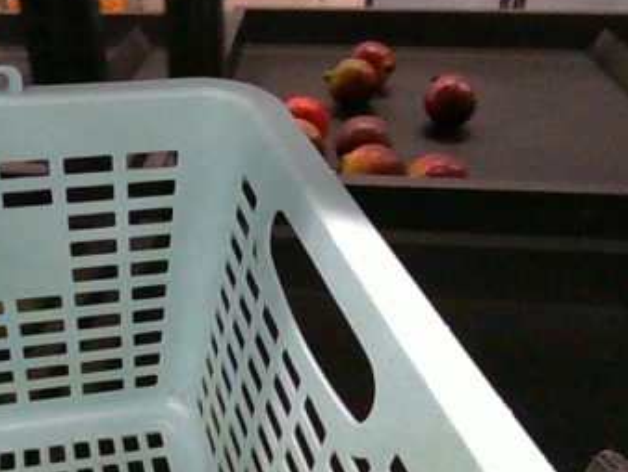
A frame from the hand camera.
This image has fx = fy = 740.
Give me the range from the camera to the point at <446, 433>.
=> Looks like 7.8 inches.
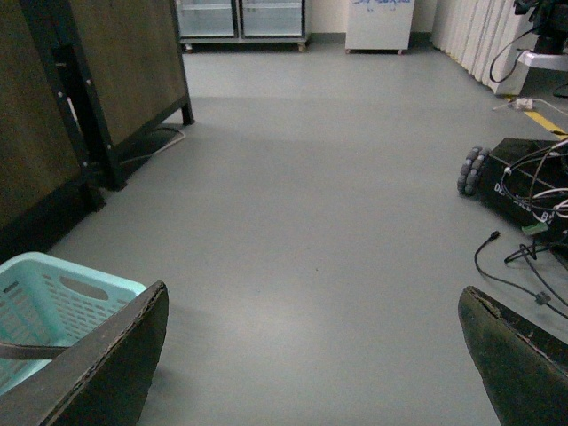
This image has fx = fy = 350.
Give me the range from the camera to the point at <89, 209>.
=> Looks like 43.5 inches.
